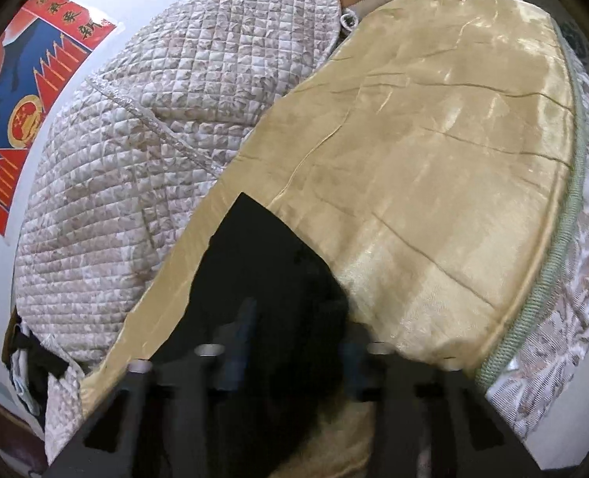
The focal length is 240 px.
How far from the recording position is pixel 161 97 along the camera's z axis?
14.41 inches

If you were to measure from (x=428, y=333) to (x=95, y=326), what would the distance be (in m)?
0.742

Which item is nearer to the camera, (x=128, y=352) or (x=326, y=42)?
(x=128, y=352)

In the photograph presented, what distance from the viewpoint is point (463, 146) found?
109mm

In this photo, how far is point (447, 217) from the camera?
0.326 feet

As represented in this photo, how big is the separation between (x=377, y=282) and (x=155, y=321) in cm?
35.2

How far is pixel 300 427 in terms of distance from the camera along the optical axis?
0.092 meters

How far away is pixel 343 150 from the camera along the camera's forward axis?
0.194 m

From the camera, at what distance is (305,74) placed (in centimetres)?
49.2

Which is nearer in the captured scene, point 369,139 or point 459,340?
point 459,340

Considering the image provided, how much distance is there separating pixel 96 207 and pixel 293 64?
0.568m

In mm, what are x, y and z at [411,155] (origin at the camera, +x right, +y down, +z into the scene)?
(75, -54, 135)

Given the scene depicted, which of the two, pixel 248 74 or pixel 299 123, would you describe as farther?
pixel 248 74

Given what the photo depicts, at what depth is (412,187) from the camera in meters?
0.123

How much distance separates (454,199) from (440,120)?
0.074 metres

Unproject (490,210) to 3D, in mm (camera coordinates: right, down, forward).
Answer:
(92, -14, 84)

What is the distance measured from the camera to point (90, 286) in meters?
0.444

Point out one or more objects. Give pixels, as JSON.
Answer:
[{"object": "pants", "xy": [263, 286]}]
